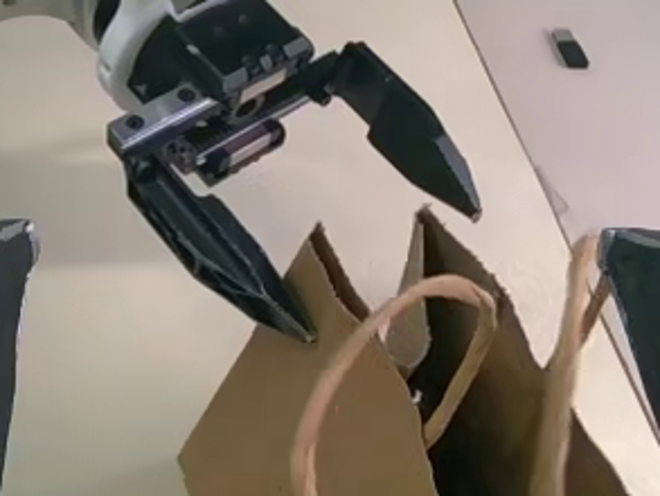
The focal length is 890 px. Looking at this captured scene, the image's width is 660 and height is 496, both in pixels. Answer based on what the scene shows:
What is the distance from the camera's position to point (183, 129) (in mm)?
262

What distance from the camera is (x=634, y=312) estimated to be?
10.3 cm

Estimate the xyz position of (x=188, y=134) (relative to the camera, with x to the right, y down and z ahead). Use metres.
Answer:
(-0.043, -0.034, 0.265)

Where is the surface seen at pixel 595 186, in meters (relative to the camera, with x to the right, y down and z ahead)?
(0.149, -0.036, 0.516)

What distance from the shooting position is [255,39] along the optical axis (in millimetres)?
260

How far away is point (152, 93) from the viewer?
27.4 cm

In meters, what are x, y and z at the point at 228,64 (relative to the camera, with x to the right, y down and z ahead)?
(-0.030, -0.053, 0.254)

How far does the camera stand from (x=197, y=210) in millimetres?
255

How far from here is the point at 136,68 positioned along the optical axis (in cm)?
27.4

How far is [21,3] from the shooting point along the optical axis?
0.985ft

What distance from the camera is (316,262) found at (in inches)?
9.44

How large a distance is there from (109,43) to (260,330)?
10.1 cm

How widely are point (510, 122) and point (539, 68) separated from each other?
62 millimetres

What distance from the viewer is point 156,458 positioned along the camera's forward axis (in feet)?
1.06
